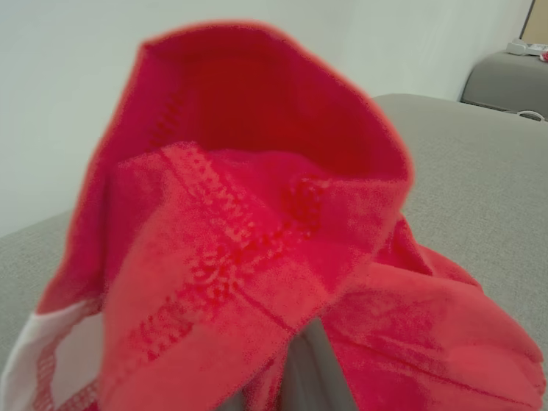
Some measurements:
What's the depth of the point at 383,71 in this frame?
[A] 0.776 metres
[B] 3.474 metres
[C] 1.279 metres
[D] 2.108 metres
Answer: [A] 0.776 metres
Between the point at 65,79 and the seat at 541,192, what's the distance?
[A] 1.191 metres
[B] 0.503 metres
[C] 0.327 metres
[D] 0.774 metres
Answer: [B] 0.503 metres
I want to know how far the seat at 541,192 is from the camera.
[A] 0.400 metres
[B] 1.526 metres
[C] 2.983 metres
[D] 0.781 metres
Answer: [A] 0.400 metres
